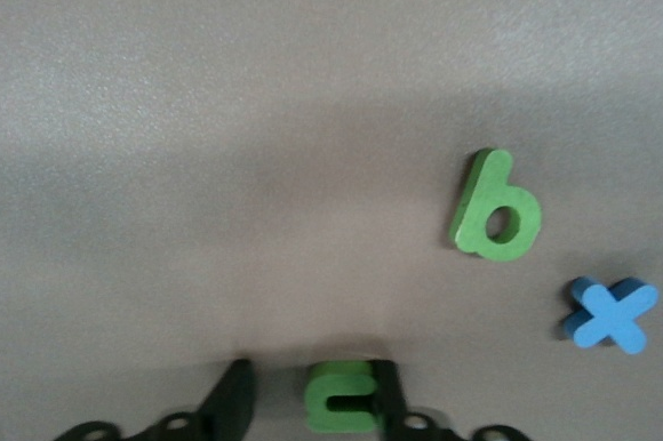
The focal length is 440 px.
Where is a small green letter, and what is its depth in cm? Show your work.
Pixel: (489, 191)
Opposite edges: (464, 193), (540, 221)
Span in the image = sqrt((540 - 464)^2 + (221 - 193)^2) = 81 px
Physical span ≈ 2.5 cm
Distance = focal length * physical span / span in the image = 440 * 2.5 / 81 = 13.6 cm
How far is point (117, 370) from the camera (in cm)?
15.3
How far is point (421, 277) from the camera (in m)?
0.146
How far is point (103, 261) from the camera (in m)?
0.144
